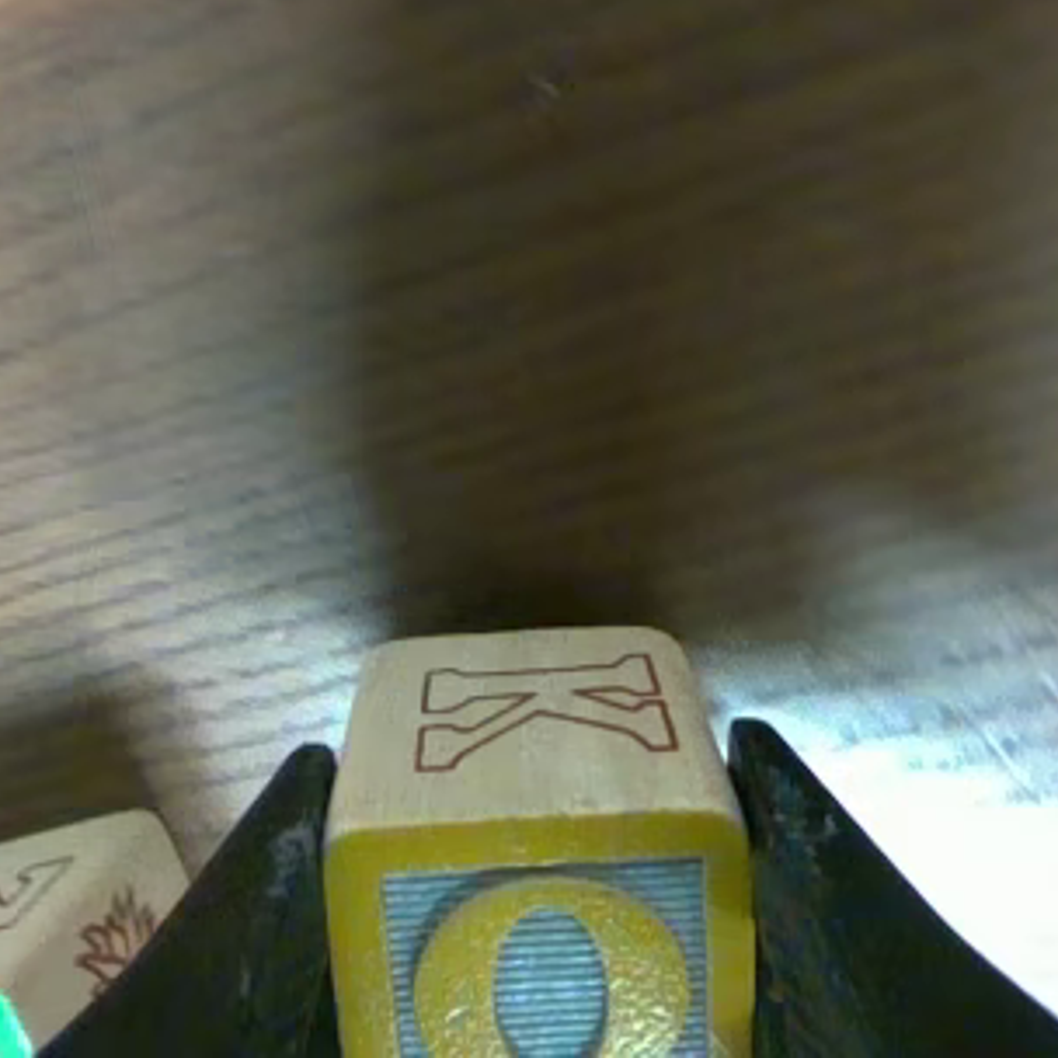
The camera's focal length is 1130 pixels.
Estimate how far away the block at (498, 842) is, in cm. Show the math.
Physical size ~ 2.9 cm
Edges: (328, 842), (746, 842)
Size in pixels = 746 - 328 = 418 px
Distance from the camera = focal length * physical size / size in pixels = 1130 * 2.9 / 418 = 7.8 cm
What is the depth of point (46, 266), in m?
0.115
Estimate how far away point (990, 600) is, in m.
0.106
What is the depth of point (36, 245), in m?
0.115
